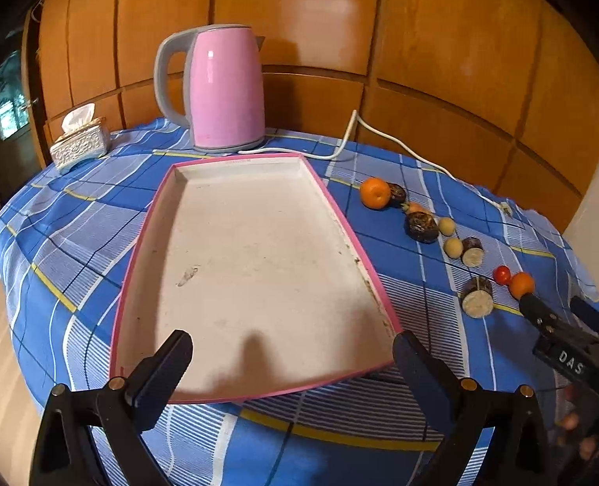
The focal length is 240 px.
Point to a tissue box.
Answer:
(80, 145)

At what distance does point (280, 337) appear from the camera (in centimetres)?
16.1

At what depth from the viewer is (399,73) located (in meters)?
0.386

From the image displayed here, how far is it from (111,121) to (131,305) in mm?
861

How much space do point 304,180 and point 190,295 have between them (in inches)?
8.02

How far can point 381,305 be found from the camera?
0.161 meters

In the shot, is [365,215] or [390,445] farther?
[365,215]

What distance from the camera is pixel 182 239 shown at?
0.741 ft

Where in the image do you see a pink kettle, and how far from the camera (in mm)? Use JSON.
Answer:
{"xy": [225, 90], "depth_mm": 321}

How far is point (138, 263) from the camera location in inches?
6.74

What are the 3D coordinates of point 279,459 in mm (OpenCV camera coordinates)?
(-11, 130, 101)

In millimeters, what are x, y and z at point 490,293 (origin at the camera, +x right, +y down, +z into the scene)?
(186, 44, 176)

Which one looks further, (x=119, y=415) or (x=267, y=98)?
(x=267, y=98)

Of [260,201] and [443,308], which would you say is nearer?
[443,308]

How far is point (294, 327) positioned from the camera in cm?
16.8

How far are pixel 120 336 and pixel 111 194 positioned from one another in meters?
0.298

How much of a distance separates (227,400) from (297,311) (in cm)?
8.9

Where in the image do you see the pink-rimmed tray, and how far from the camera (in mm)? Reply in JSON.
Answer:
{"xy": [335, 207], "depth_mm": 234}

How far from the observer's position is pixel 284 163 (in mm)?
331

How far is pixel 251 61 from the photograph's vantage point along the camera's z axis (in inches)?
12.41
